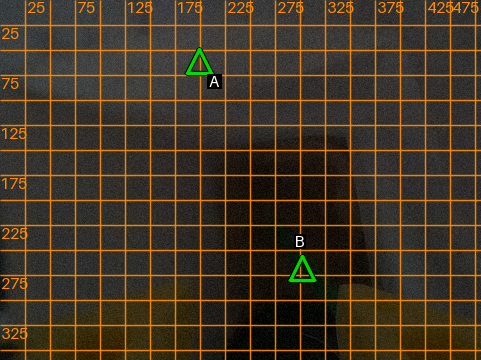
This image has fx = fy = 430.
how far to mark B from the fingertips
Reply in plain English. It's 8 inches.
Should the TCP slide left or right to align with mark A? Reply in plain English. Pretty sure it's left.
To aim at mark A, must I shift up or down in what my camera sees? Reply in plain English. Go up.
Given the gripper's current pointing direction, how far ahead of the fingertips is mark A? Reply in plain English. About 2 inches, forward only.
